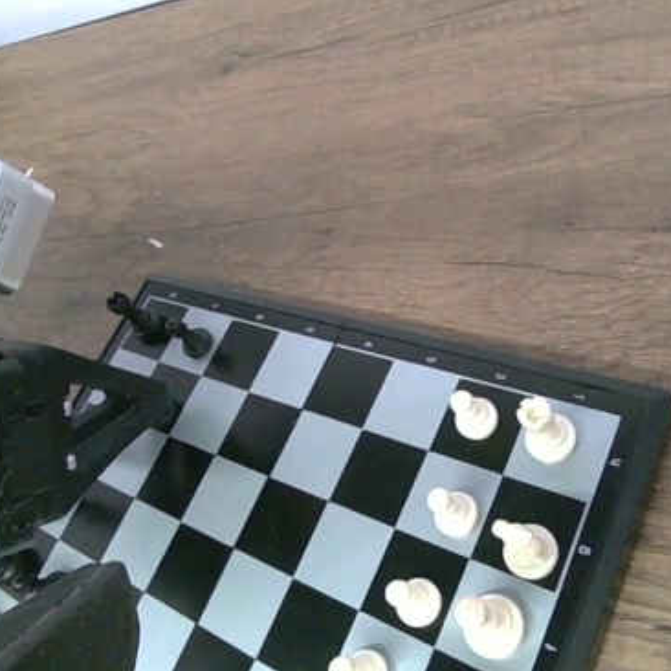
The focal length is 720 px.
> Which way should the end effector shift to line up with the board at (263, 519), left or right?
Left.
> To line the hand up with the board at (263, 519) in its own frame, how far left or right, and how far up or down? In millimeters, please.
Left: 58 millimetres / down: 114 millimetres.
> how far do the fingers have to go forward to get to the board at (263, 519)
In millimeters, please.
161 millimetres.
